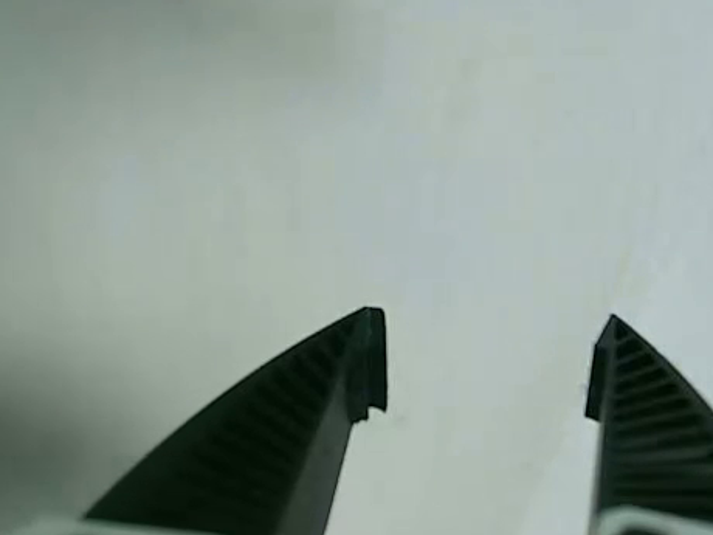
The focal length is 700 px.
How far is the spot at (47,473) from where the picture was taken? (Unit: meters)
0.232
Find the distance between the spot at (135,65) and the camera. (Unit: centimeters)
21.1
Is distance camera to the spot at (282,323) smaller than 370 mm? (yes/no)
yes
